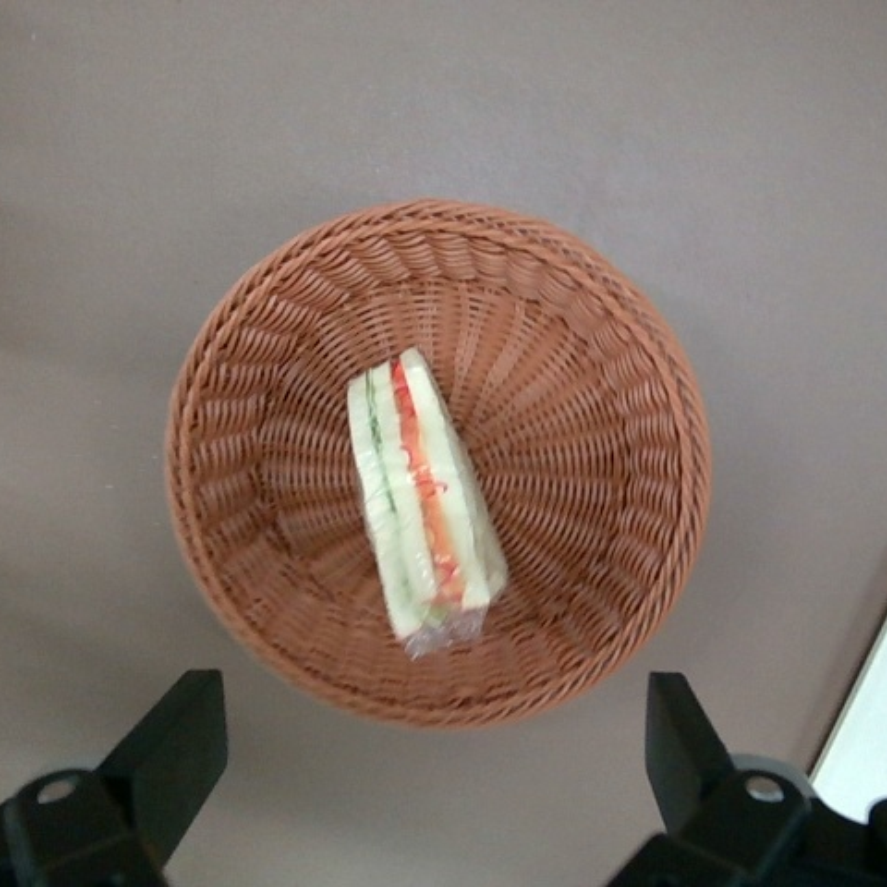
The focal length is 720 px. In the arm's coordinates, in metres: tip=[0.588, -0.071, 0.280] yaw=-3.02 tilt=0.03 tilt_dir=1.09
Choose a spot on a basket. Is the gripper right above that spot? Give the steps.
Basket: at (566, 379)
Where the gripper would land: (476, 475)
Gap right in the image ≈ 0.050 m
Gap up in the image ≈ 0.043 m
Image right, in the arm's axes = (cos(yaw), sin(yaw)) = (cos(-3.02), sin(-3.02)) = (-0.993, -0.121)
Image up, in the arm's axes = (-sin(yaw), cos(yaw)) = (0.121, -0.993)
Move = gap right × image right + gap up × image up = 0.050 × (-0.993, -0.121) + 0.043 × (0.121, -0.993) = (-0.044, -0.049) m
New position = tip + move = (0.588, -0.071) + (-0.044, -0.049) = (0.544, -0.120) m
Distance to move = √((-0.044)² + (-0.049)²) = 0.066 m
Lined up (within 0.02 m)? 0.066 ≥ 0.02, so no
